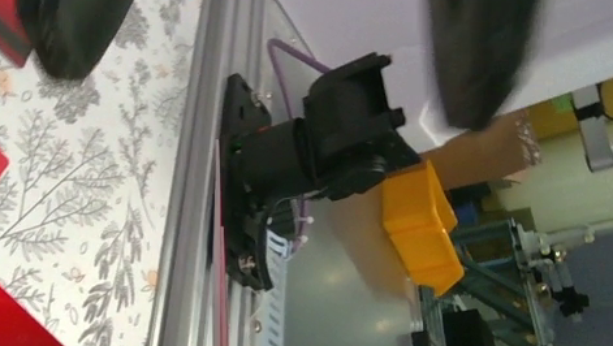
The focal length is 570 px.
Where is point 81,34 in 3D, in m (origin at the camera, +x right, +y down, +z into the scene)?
(-0.033, -0.020, 0.079)

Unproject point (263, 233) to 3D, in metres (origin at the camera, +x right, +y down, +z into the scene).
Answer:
(-0.037, 0.051, 0.470)

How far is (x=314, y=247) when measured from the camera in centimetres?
60.0

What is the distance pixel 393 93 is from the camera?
40.7 centimetres

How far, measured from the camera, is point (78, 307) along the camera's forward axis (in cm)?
28.3

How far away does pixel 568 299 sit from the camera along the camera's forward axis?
11.239 ft

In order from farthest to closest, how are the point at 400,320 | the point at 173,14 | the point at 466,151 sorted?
the point at 466,151 > the point at 400,320 > the point at 173,14

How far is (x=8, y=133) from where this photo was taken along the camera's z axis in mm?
272

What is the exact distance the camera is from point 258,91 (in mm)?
574

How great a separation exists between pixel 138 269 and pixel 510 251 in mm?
3633

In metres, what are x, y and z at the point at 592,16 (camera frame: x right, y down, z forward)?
(0.161, -0.089, 0.355)

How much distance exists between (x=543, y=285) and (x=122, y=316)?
3.438m

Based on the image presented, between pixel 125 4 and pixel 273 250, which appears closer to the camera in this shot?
pixel 125 4

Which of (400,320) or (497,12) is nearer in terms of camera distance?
(497,12)

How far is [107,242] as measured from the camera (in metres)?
0.318

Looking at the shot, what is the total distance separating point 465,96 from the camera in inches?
3.12

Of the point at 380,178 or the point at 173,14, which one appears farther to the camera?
the point at 173,14

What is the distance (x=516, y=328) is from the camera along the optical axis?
134.26 inches

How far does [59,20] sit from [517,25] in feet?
0.189

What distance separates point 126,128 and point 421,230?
0.567 metres

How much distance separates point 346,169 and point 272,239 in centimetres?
12.6

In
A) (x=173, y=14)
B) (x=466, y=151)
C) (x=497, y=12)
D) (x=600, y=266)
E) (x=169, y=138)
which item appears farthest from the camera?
(x=600, y=266)

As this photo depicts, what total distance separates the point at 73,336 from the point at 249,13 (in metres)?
0.439
